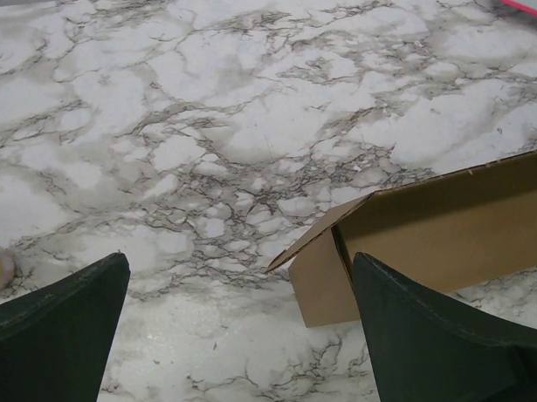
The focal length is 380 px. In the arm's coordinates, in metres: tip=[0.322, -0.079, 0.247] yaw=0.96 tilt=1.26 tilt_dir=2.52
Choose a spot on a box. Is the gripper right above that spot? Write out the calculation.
Box: pixel (463, 227)
Spot straight below the gripper: (241, 323)
Offset right in the picture: about 0.122 m
Offset up in the picture: about 0.031 m
Picture right, in the arm's axes = (cos(yaw), sin(yaw)) = (cos(0.96), sin(0.96)) = (0.574, 0.819)
Picture up, in the arm's axes = (-sin(yaw), cos(yaw)) = (-0.819, 0.574)
Move = offset right * picture right + offset up * picture up = 0.122 * (0.574, 0.819) + 0.031 * (-0.819, 0.574) = (0.045, 0.118) m
New position = tip + move = (0.322, -0.079) + (0.045, 0.118) = (0.367, 0.039) m
Length of the move = sqrt(0.045^2 + 0.118^2) = 0.126 m
Lined up (within 0.02 m)? 0.126 >= 0.02, so no
